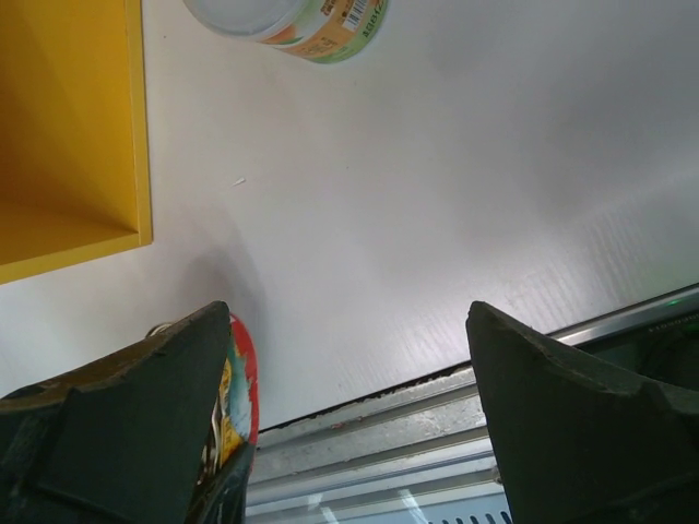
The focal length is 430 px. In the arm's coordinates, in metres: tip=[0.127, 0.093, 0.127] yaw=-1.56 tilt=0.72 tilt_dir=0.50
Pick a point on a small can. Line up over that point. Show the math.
Small can: at (289, 18)
Where the gripper would land: (424, 240)
Offset right in the picture ≈ -0.044 m
Offset up in the picture ≈ 0.105 m
Picture right, in the arm's axes = (cos(yaw), sin(yaw)) = (cos(-1.56), sin(-1.56)) = (0.011, -1.000)
Picture up, in the arm's axes = (-sin(yaw), cos(yaw)) = (1.000, 0.011)
Move = offset right × picture right + offset up × picture up = -0.044 × (0.011, -1.000) + 0.105 × (1.000, 0.011) = (0.105, 0.045) m
Target = tip + move = (0.127, 0.093) + (0.105, 0.045) = (0.232, 0.138) m
Distance to move = √(0.105² + 0.045²) = 0.114 m
Lined up to begin with (within 0.02 m)? 0.114 ≥ 0.02, so no
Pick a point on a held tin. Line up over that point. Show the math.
Held tin: at (243, 382)
Where the gripper would land: (424, 240)
Offset right in the picture ≈ -0.106 m
Offset up in the picture ≈ -0.098 m
Picture right, in the arm's axes = (cos(yaw), sin(yaw)) = (cos(-1.56), sin(-1.56)) = (0.011, -1.000)
Picture up, in the arm's axes = (-sin(yaw), cos(yaw)) = (1.000, 0.011)
Move = offset right × picture right + offset up × picture up = -0.106 × (0.011, -1.000) + (-0.098) × (1.000, 0.011) = (-0.099, 0.105) m
Target = tip + move = (0.127, 0.093) + (-0.099, 0.105) = (0.028, 0.198) m
Distance to move = √((-0.099)² + 0.105²) = 0.144 m
Lined up to begin with (within 0.02 m)? 0.144 ≥ 0.02, so no
